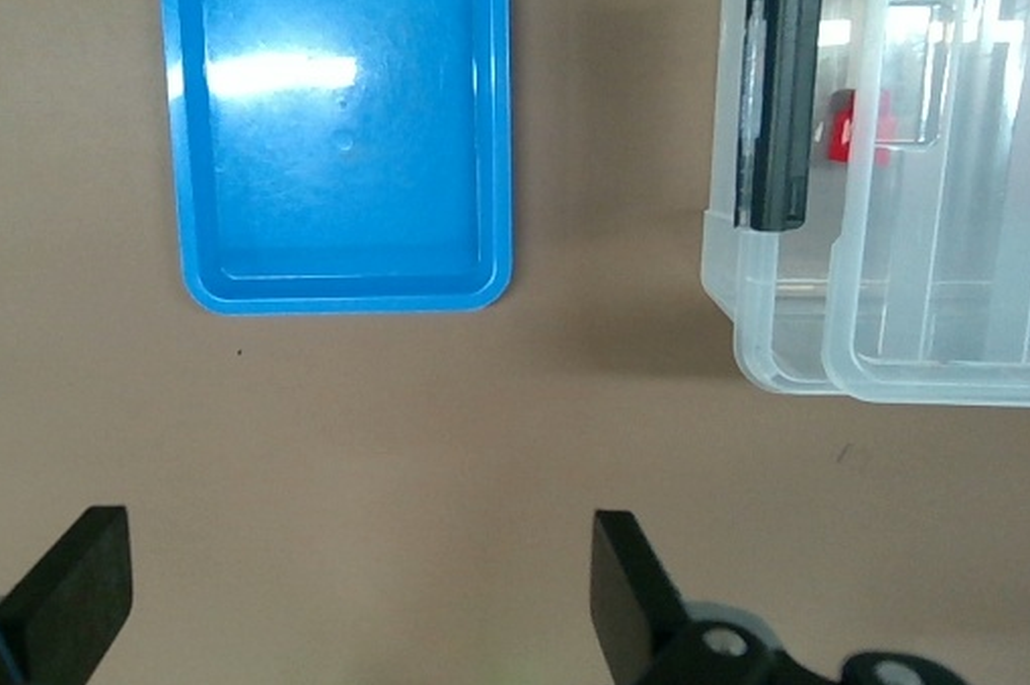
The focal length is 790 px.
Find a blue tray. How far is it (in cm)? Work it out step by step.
Position in the image: (337, 3)
Endpoints: (169, 98), (508, 88)
Span in pixels = sqrt((508 - 169)**2 + (98 - 88)**2) = 339 px
Real span ~ 26.3 cm
Distance = focal length * real span / span in pixels = 790 * 26.3 / 339 = 61.3 cm
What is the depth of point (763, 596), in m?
0.683
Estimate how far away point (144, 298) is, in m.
0.664
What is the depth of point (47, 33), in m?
0.631
